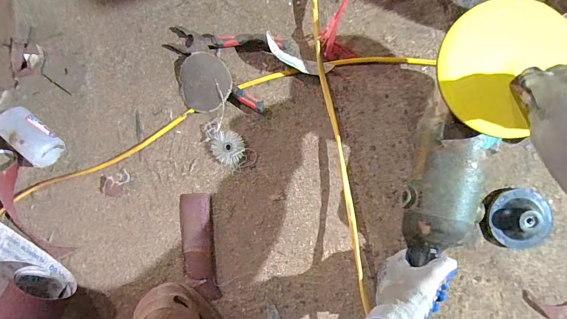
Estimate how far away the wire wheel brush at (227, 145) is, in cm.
50.6
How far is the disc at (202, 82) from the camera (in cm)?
50.4
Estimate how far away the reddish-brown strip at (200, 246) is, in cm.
51.2
